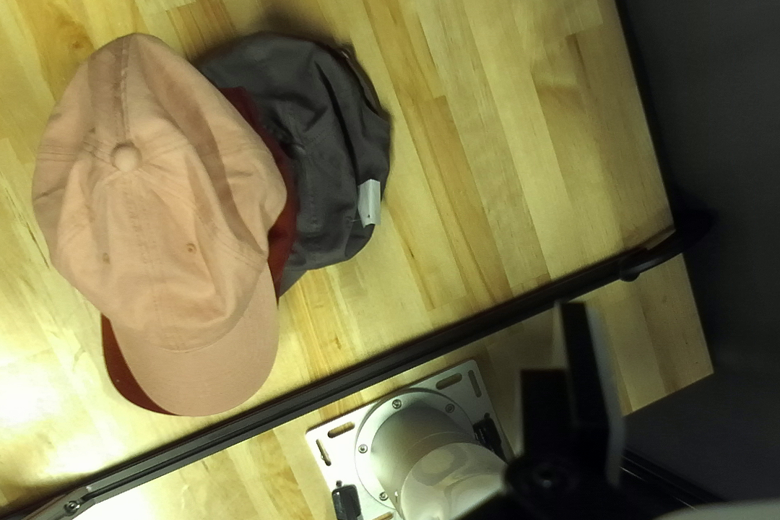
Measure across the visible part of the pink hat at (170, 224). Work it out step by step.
Actual size ≈ 16.7 cm
Opposite edges: (79, 290), (270, 154)
Size in the image = √((270 − 79)² + (290 − 154)²) = 234 px
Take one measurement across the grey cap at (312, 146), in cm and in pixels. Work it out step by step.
Actual size ≈ 18.6 cm
Opposite edges: (270, 33), (353, 255)
Size in the image = √((353 − 270)² + (255 − 33)²) = 237 px
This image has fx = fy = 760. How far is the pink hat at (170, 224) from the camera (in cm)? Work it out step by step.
Distance = focal length × actual size / size in the image = 760 × 16.7 / 234 = 54.2 cm
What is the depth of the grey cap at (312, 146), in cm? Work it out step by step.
Distance = focal length × actual size / size in the image = 760 × 18.6 / 237 = 59.6 cm
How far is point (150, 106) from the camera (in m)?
0.511
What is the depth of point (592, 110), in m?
0.760
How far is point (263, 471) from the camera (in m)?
0.724
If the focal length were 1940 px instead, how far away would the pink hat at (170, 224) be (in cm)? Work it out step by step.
Distance = focal length × actual size / size in the image = 1940 × 16.7 / 234 = 138.5 cm
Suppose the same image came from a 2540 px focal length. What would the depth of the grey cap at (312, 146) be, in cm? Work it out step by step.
Distance = focal length × actual size / size in the image = 2540 × 18.6 / 237 = 199.3 cm
